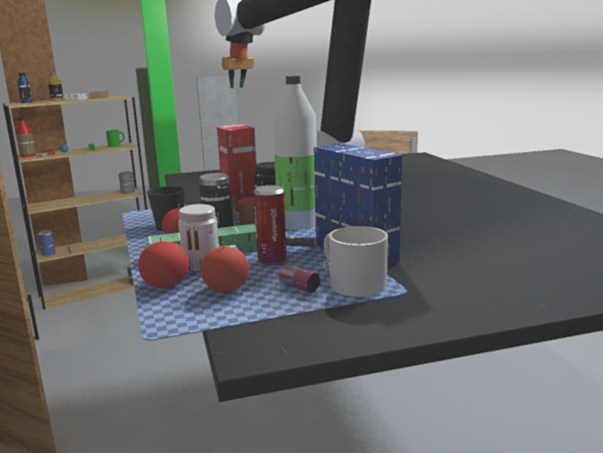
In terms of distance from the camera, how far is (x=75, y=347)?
8.265 ft

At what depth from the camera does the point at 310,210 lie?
3.895 ft

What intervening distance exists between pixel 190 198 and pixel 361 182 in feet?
2.163

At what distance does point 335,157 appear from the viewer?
0.990m

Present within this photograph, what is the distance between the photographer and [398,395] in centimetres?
211.2

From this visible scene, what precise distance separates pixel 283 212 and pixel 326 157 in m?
0.127

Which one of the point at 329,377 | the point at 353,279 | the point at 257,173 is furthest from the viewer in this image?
the point at 257,173

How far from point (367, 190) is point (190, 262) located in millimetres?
324

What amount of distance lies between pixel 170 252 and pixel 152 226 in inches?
14.64

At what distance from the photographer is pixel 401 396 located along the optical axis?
210.1 cm

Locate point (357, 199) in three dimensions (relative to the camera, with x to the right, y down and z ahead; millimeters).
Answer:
(95, -47, 962)

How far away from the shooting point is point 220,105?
287.6 centimetres

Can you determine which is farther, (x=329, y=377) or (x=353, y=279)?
(x=353, y=279)

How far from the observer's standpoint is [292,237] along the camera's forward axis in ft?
3.482

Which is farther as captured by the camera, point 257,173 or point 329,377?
point 257,173

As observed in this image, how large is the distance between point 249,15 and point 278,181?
0.654 metres

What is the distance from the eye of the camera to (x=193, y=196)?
1.495m

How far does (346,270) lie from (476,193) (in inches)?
27.63

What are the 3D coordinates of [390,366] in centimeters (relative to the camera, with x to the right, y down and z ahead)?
(11.3, 17.7, 72.1)

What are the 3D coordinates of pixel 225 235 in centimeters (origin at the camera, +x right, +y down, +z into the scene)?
(-14.0, 1.6, 104.6)

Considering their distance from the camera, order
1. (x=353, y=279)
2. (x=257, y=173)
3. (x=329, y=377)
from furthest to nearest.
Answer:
(x=257, y=173) > (x=353, y=279) > (x=329, y=377)

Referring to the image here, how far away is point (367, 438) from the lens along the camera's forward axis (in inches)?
74.25
